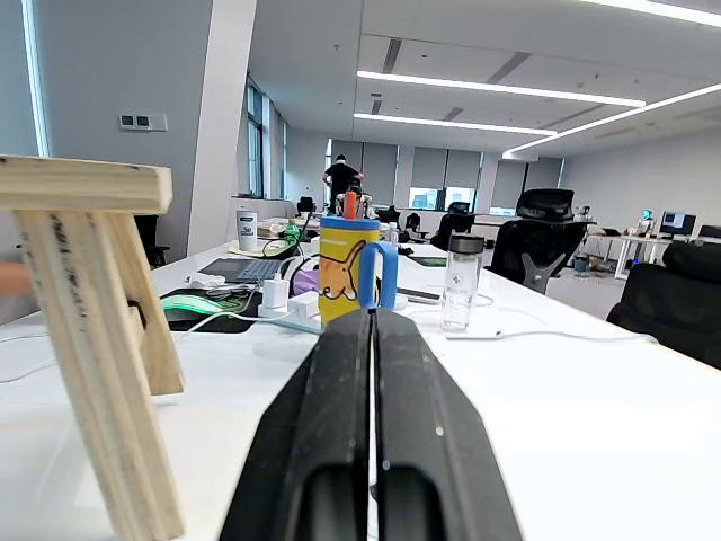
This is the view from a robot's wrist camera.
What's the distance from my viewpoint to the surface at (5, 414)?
332 millimeters.
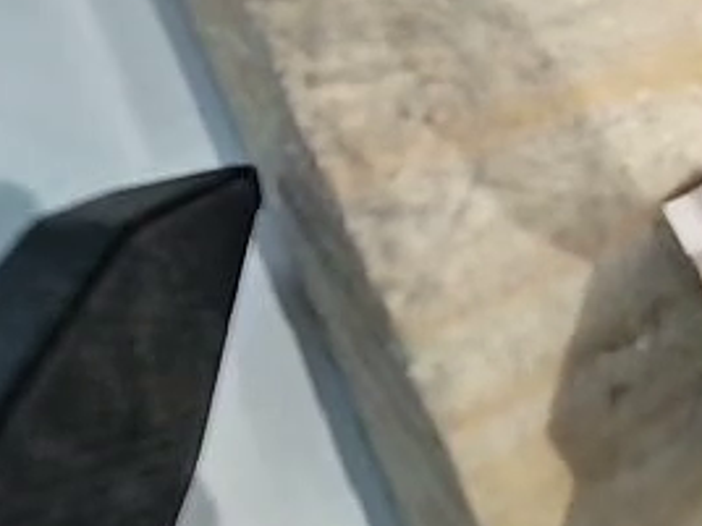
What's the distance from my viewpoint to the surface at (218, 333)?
92 millimeters.
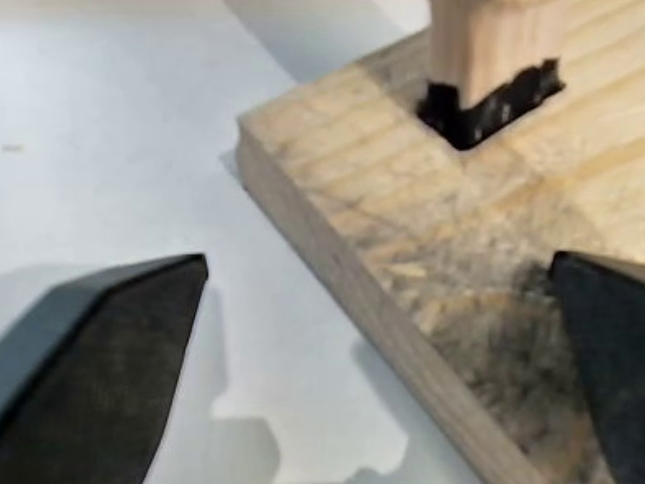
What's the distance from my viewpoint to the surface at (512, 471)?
91 millimeters.
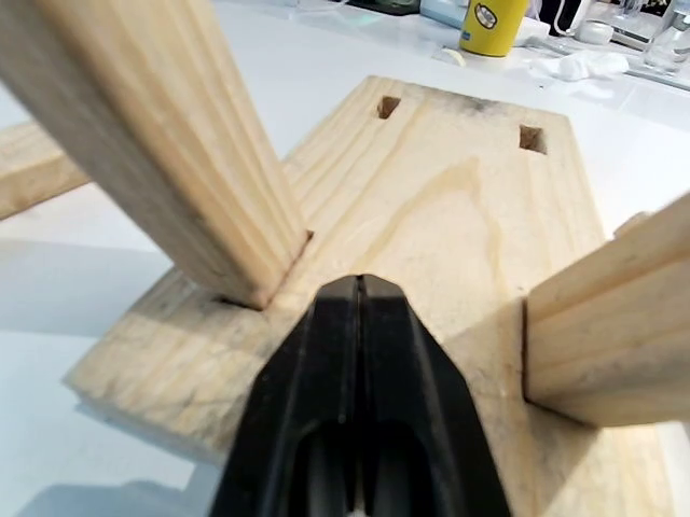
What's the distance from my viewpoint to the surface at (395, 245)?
117 millimeters.
